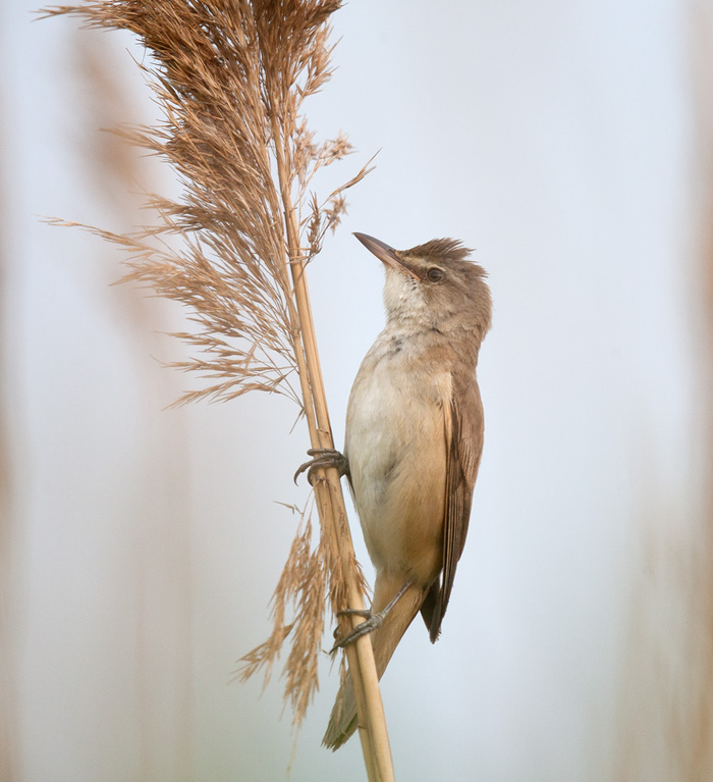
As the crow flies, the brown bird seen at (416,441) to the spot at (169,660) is 10 cm.
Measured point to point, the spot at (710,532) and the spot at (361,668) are 11 cm apart.
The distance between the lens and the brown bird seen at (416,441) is 31 cm.
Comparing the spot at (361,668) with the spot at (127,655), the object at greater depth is the spot at (127,655).
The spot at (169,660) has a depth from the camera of 27 cm.
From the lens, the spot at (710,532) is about 27 cm away.
